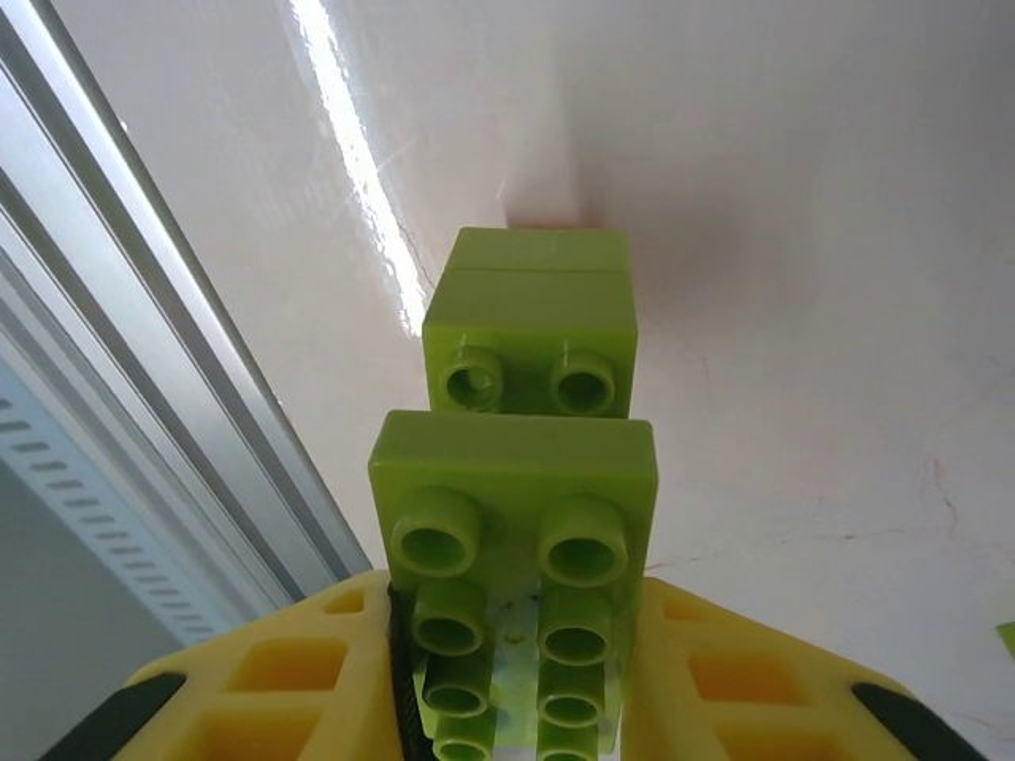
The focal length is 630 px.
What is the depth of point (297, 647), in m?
0.07
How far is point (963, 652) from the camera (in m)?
0.27
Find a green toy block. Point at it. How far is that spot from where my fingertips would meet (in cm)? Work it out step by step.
Where the fingertips would meet: pixel (513, 603), depth ~ 9.4 cm
Green toy block: pixel (516, 516), depth ~ 7.3 cm
Forward = object depth - fingertip depth = 7.3 - 9.4 = -2.1 cm
Right of the fingertips ~ 0.0 cm
Down from the fingertips ~ -1.8 cm
Straight-line distance = sqrt(forward**2 + right**2 + down**2) = sqrt((-2.1)**2 + 0.0**2 + (-1.8)**2) = 2.8 cm
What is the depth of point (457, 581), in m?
0.08
